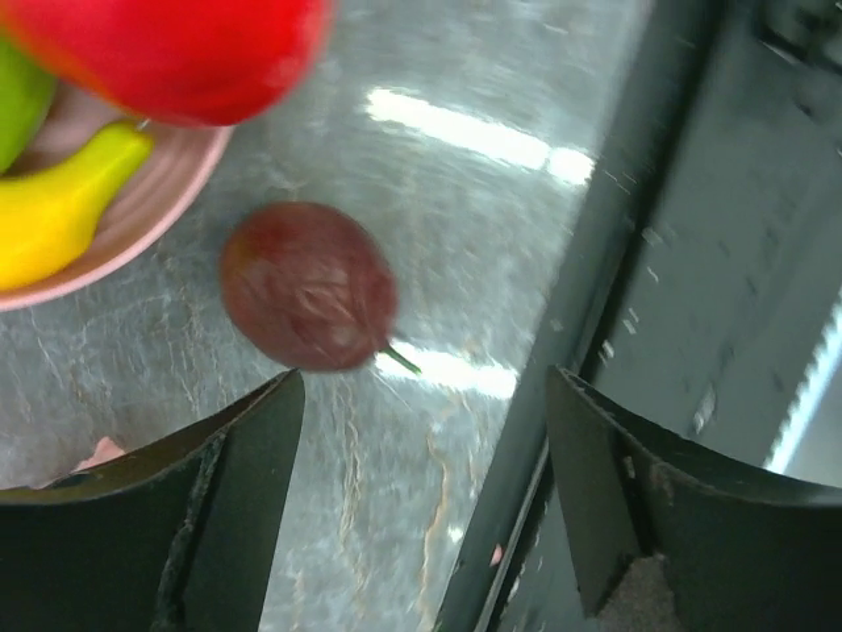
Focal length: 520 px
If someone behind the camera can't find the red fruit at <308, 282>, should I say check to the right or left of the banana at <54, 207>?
right

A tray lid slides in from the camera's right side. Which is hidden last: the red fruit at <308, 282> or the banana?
the banana

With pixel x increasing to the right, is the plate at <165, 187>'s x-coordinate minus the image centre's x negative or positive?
negative

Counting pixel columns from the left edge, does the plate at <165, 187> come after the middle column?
no

